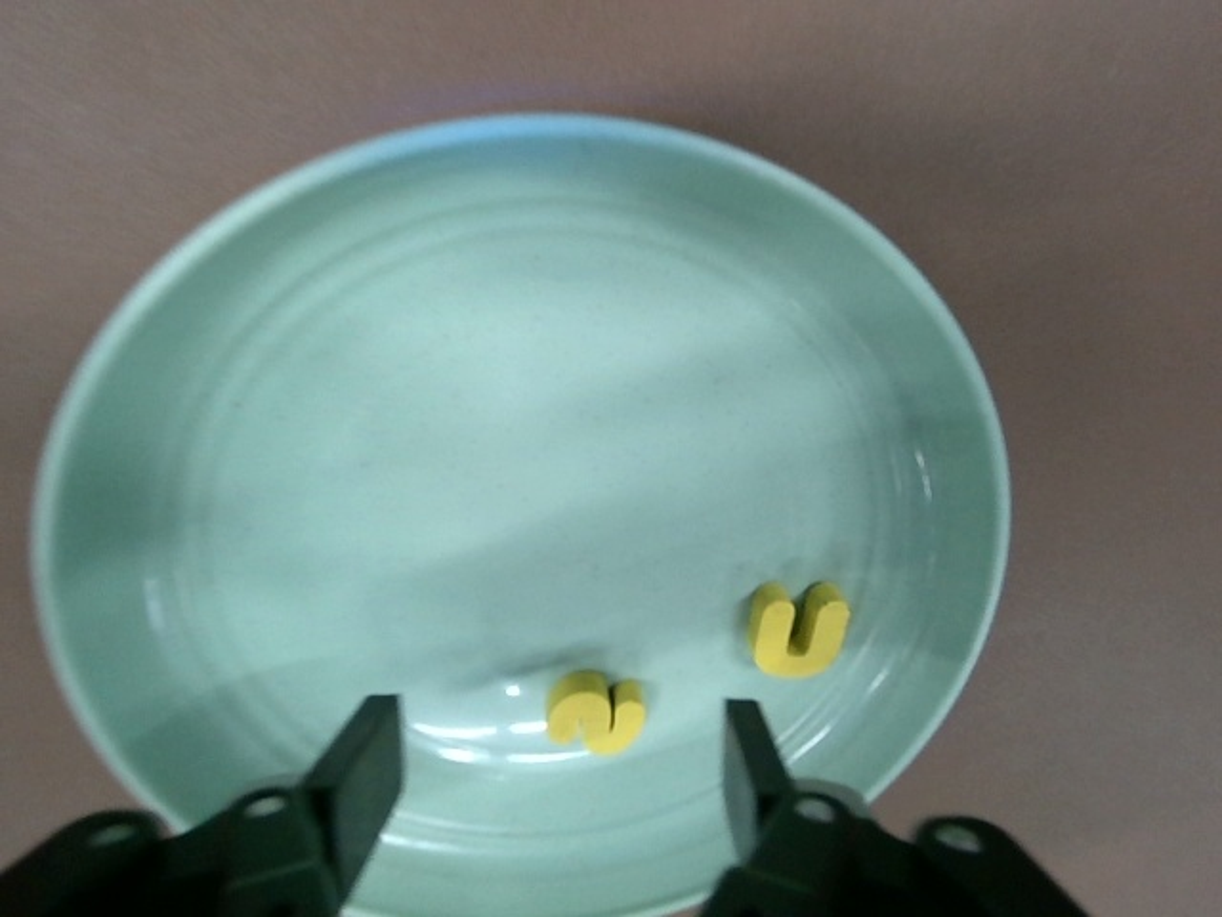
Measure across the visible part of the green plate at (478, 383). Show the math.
Physical size ≈ 18.9 cm
Edges: (33, 516), (1009, 516)
Size in pixels = 1009 - 33 = 976 px
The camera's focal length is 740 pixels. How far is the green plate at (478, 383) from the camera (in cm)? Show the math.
Depth = focal length × physical size / size in pixels = 740 × 18.9 / 976 = 14.3 cm
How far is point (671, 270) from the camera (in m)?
0.149
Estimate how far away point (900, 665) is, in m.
0.184
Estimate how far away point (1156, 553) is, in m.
0.200
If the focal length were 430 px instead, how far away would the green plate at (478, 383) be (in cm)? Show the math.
Depth = focal length × physical size / size in pixels = 430 × 18.9 / 976 = 8.3 cm
